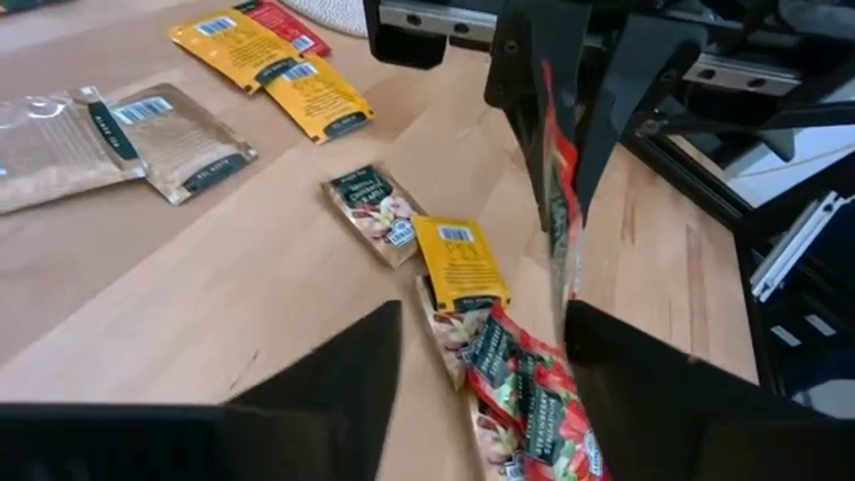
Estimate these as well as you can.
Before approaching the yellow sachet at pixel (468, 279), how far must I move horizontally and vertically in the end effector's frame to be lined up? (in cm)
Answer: 1.5 to the right, 7.0 down
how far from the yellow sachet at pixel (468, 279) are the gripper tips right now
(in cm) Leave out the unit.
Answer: 19.2
